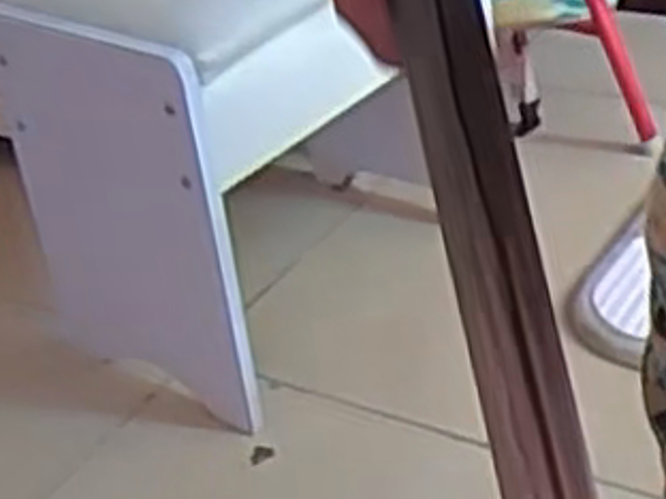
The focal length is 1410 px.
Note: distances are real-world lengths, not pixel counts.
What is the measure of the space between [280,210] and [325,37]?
1.198ft

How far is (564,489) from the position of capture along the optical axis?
40.2 centimetres

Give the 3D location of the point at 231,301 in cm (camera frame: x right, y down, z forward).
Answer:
(-8.2, 4.2, 114.2)

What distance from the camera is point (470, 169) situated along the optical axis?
1.399 feet

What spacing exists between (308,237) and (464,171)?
1035 mm

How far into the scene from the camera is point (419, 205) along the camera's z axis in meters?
1.559

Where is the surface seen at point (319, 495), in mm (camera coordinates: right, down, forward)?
(-12, 212, 1208)

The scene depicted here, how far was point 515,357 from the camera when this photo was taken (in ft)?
1.349

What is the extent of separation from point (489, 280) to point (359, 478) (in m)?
0.841

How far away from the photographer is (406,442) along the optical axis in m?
1.281

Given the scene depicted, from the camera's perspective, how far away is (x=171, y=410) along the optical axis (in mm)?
1277

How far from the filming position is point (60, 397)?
1.840 m

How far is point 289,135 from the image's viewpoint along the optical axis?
113.8cm

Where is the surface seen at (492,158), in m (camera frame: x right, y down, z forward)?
(0.047, -0.027, 0.428)

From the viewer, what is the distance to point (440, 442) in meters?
1.287
